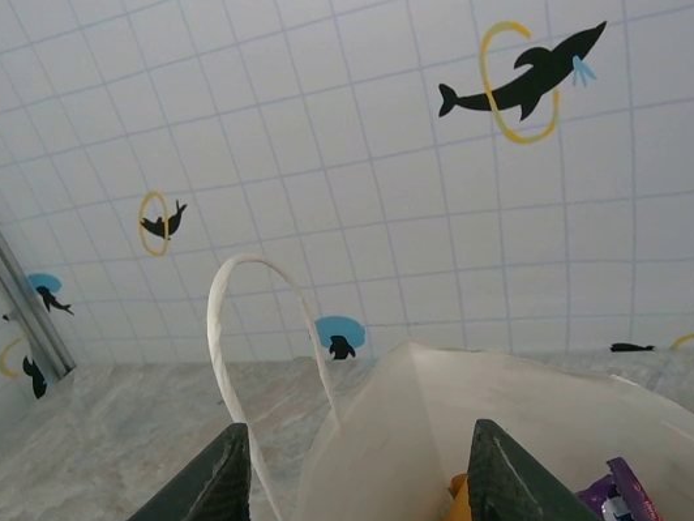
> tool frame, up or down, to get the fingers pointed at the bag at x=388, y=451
down
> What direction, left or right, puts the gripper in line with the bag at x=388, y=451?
right
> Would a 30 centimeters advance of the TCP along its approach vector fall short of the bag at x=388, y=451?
no
